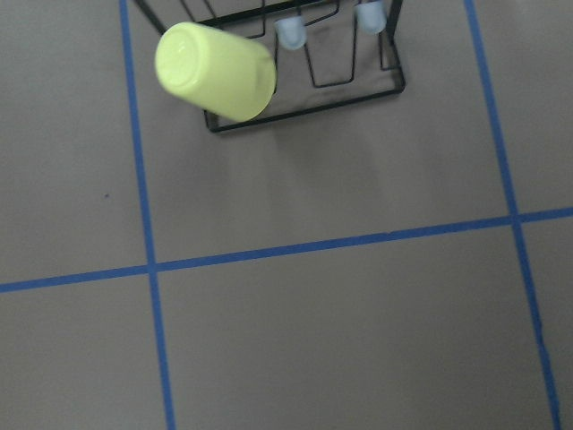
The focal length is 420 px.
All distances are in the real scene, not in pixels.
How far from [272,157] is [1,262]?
1.140 feet

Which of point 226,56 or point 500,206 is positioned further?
point 500,206

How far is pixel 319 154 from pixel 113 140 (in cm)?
24.5

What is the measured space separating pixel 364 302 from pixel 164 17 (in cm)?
41.0

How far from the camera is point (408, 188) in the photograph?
1.502ft

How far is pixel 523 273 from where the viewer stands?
439mm

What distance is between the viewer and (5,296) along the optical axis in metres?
0.490

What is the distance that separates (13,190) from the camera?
50.1cm

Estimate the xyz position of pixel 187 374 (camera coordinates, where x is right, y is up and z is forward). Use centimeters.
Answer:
(-11.0, -17.6, 46.3)

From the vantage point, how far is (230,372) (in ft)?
1.506

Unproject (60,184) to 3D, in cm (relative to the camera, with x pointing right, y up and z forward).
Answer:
(-27.0, 3.9, 49.6)

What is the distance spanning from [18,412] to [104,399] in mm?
106

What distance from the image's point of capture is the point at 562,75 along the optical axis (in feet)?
1.485

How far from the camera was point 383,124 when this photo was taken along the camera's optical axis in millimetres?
466

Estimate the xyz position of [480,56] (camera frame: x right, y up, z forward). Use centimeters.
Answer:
(21.6, 17.8, 46.3)

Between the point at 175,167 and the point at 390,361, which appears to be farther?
the point at 175,167

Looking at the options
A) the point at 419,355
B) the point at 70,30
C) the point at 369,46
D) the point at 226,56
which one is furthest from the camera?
the point at 70,30

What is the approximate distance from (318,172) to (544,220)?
0.247 meters

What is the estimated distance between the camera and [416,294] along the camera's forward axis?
1.468ft

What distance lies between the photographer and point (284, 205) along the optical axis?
18.46 inches

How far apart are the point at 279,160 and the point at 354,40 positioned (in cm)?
16.1

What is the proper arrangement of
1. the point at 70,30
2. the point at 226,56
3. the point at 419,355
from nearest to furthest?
the point at 226,56 < the point at 419,355 < the point at 70,30

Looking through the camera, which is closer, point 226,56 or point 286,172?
point 226,56
